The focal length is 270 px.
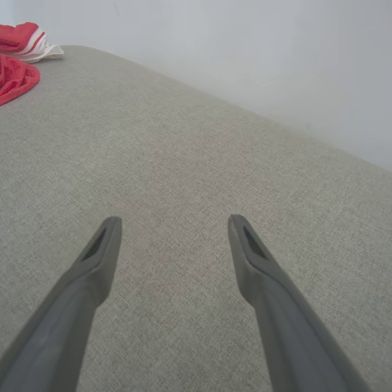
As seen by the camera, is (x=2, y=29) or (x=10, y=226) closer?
(x=10, y=226)

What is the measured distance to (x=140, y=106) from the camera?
324 mm

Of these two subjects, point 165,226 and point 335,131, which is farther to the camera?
point 335,131

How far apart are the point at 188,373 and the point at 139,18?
0.63 m

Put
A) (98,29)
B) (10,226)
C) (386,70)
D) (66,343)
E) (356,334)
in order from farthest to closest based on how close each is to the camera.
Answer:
1. (98,29)
2. (386,70)
3. (10,226)
4. (356,334)
5. (66,343)

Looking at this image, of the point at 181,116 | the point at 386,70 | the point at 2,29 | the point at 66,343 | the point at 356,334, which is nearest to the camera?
the point at 66,343

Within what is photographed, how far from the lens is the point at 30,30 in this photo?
41.7cm

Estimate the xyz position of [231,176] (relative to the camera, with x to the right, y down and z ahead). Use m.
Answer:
(0.032, -0.018, 0.244)

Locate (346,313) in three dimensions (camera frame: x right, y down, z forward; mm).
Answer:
(95, 74, 164)

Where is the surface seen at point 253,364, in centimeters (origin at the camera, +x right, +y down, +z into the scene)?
(3.2, 9.4, 14.1)

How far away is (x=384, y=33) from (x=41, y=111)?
16.69 inches

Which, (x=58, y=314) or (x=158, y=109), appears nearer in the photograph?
(x=58, y=314)

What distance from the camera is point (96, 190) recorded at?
0.730 feet

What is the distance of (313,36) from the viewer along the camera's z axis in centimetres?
38.7

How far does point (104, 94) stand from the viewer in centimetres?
34.0

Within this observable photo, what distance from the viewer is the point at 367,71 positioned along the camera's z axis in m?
0.37

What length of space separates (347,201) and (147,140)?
0.639 feet

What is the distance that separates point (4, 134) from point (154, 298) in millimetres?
248

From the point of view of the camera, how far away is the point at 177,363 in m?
0.14

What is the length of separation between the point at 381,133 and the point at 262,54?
21.5cm

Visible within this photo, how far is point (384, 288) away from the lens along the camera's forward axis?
0.581ft

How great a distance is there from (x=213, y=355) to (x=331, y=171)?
206mm

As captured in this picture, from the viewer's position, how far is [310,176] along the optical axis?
10.01 inches
